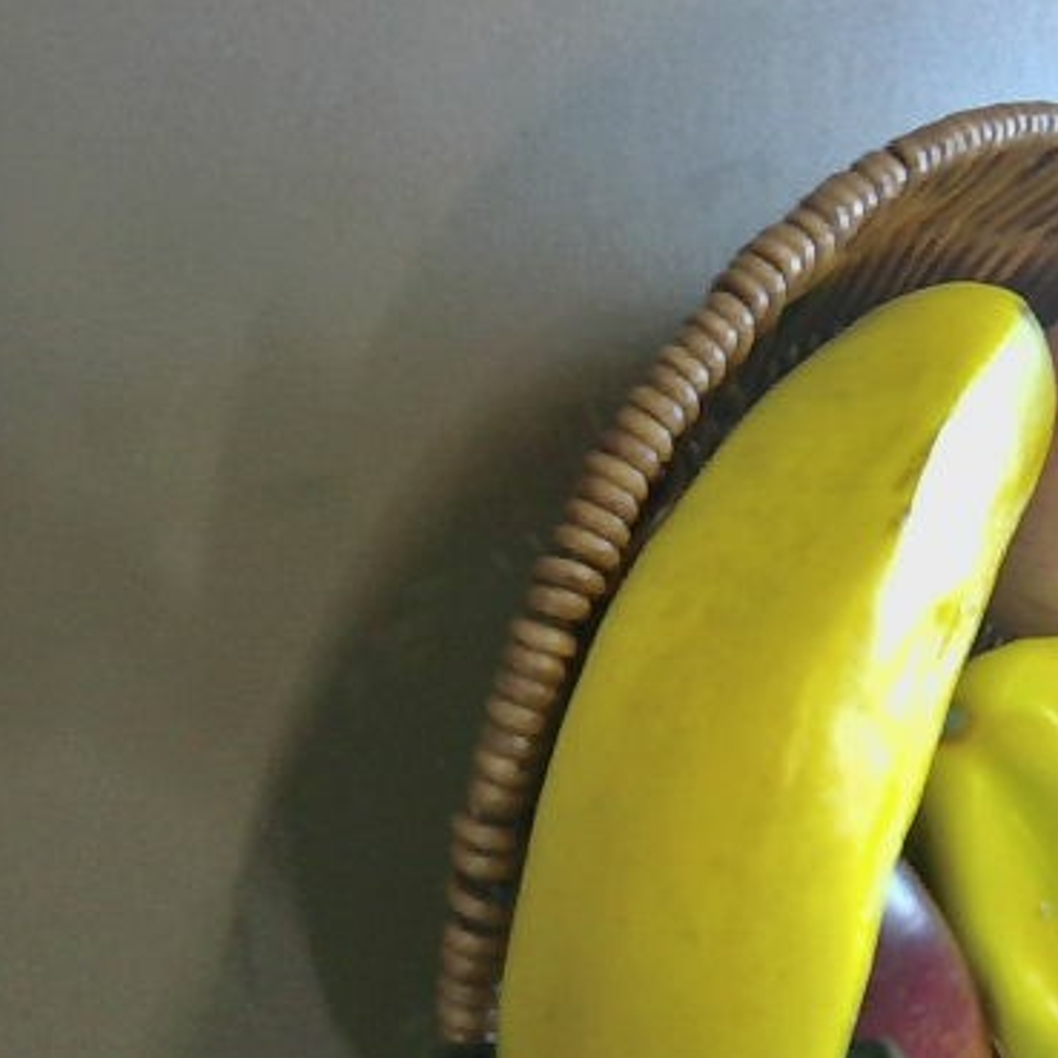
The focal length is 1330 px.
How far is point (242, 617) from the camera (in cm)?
18.3
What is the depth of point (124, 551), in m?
0.17
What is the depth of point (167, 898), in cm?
18.2
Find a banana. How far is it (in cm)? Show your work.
Pixel: (761, 695)
Endpoints: (596, 639), (931, 749)
Size in the image = sqrt((931 - 596)^2 + (749 - 639)^2) = 353 px
True size: about 4.0 cm
Depth = focal length * true size / size in the image = 1330 * 4.0 / 353 = 15.1 cm
